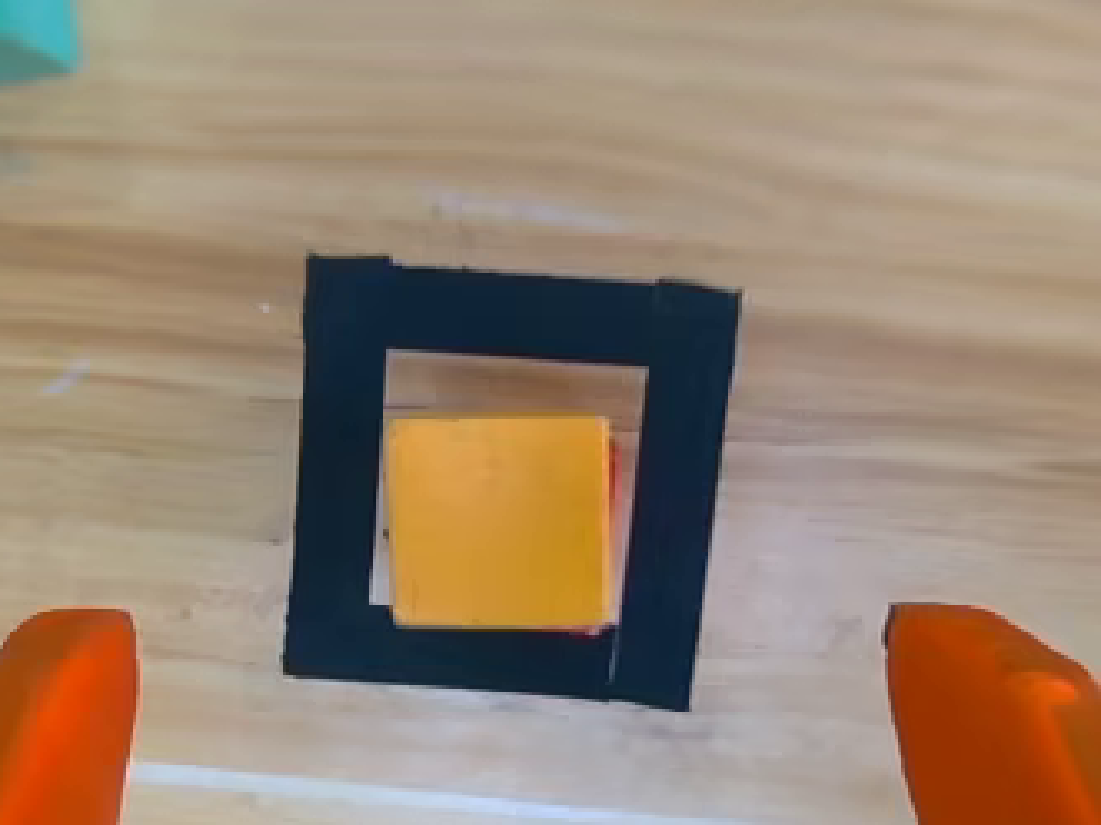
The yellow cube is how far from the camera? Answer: It's 237 mm away.
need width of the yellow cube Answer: About 40 mm.
